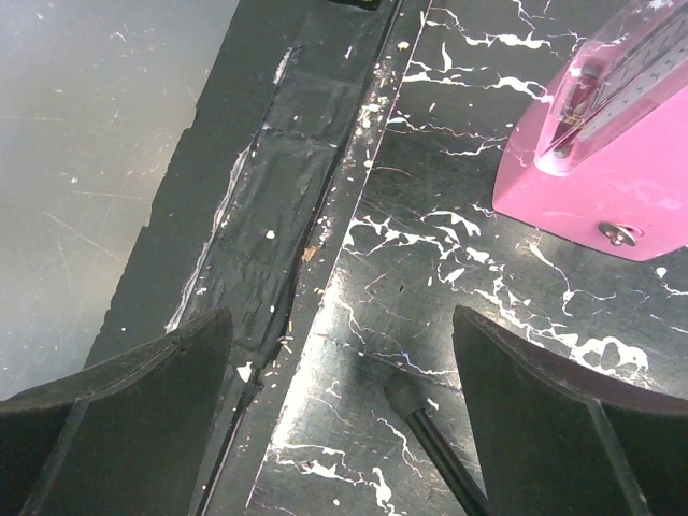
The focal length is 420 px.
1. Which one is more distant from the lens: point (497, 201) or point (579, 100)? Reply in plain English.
Point (497, 201) is farther.
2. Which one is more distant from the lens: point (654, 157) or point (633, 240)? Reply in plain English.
Point (633, 240) is farther.
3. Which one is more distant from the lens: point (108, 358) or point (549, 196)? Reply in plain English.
Point (108, 358) is farther.
